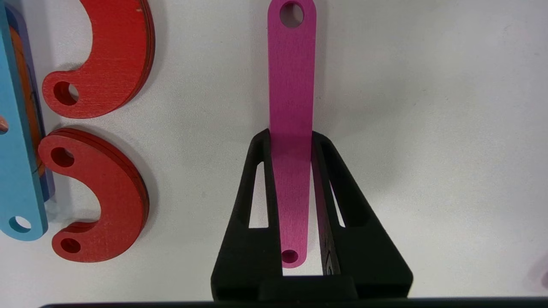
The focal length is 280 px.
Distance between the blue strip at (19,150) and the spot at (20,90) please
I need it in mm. 26mm.
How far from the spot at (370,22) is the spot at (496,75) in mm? 59mm.
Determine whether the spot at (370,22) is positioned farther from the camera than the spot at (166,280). No.
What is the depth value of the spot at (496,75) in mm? 115mm.
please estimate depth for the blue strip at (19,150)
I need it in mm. 114mm.
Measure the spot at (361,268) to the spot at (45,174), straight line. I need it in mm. 141mm.
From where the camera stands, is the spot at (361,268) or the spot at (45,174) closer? The spot at (361,268).
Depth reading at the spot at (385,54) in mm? 111mm.
